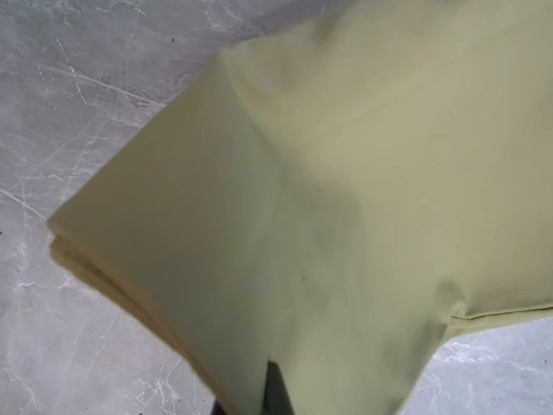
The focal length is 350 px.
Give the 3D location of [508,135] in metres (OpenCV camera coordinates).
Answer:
(0.131, -0.039, 0.208)

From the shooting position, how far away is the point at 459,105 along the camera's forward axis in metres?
0.20

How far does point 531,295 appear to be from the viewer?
0.777 ft

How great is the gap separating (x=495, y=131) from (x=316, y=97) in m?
0.10

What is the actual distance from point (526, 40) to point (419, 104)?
0.07m

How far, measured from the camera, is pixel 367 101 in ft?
0.66

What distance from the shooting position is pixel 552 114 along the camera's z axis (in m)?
0.21

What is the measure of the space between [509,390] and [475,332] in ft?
0.18

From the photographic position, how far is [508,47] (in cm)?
19.8

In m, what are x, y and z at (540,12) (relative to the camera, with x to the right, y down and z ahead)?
(0.142, -0.099, 0.195)

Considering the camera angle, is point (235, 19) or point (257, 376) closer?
point (257, 376)

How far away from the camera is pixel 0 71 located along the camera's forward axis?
211mm

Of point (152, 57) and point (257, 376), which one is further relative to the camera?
point (152, 57)

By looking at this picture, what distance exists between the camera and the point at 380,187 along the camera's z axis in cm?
21.1

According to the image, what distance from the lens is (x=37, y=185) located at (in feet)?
0.74

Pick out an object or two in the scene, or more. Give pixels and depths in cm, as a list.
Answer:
- olive-green skirt (470, 146): 20.8 cm

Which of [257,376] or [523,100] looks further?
[523,100]

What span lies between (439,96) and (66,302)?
273 mm
